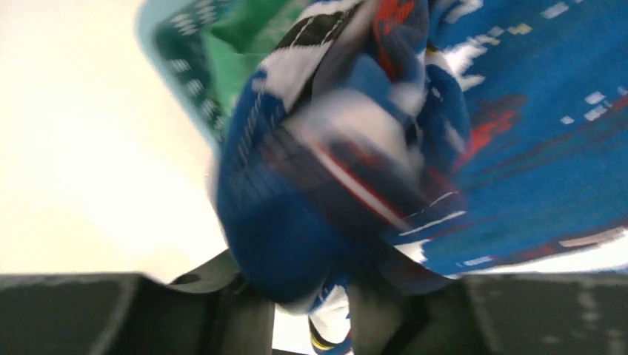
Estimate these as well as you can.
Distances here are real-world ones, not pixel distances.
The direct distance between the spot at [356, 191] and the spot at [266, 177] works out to 0.027 meters.
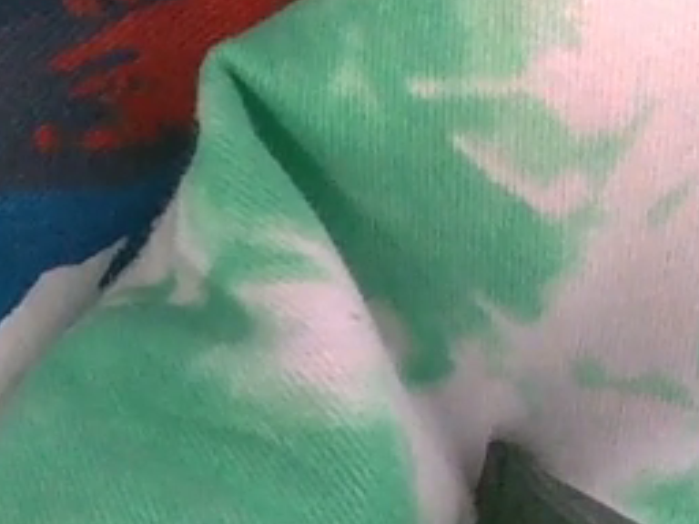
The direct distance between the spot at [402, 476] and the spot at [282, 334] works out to 0.018 meters.
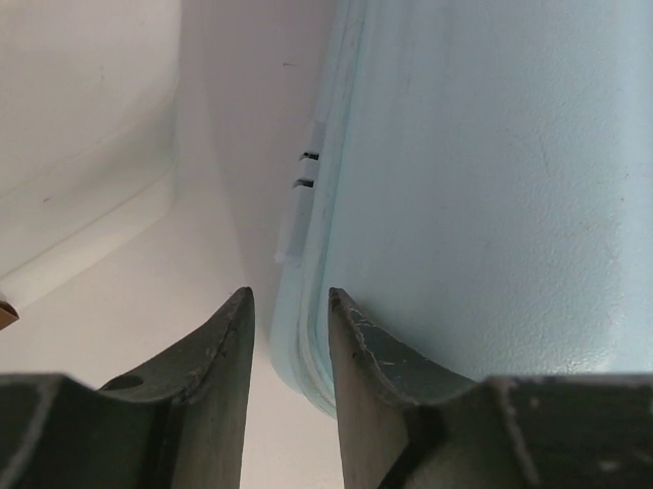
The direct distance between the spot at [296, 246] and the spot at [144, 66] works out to 0.130 meters.
